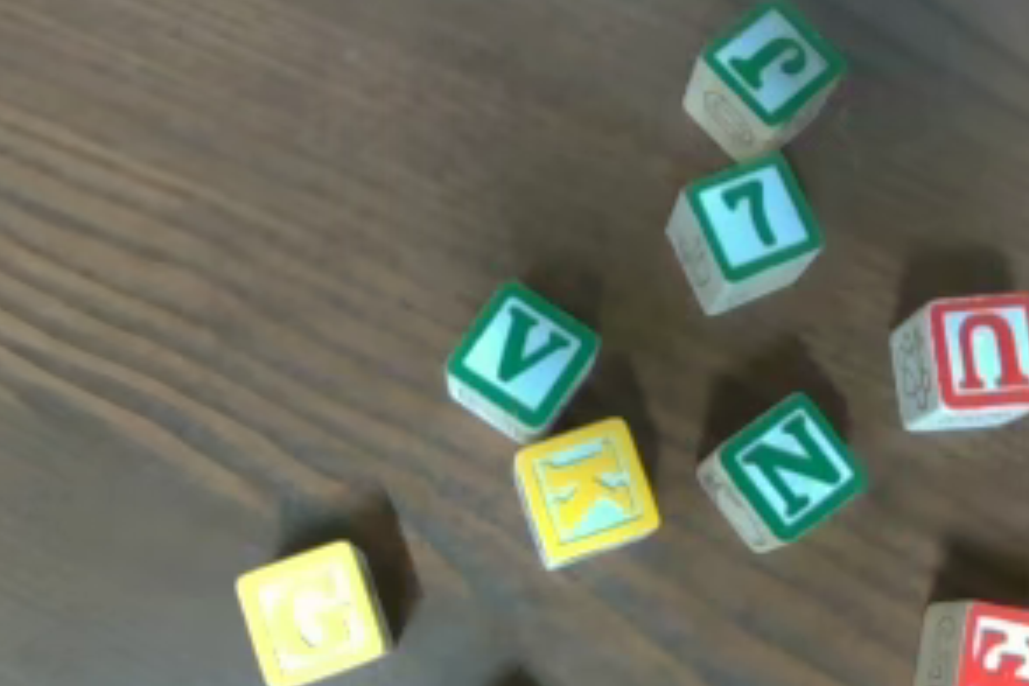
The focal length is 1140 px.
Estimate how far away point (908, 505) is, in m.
0.32
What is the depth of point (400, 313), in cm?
32.6
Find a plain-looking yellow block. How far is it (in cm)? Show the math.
Location: (316, 617)
Endpoints: (250, 636), (373, 595)
Apparent span = sqrt((373 - 250)**2 + (636 - 595)**2) = 130 px
Actual span ~ 3.2 cm
Depth = focal length * actual span / apparent span = 1140 * 3.2 / 130 = 28.1 cm
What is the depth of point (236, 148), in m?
0.33
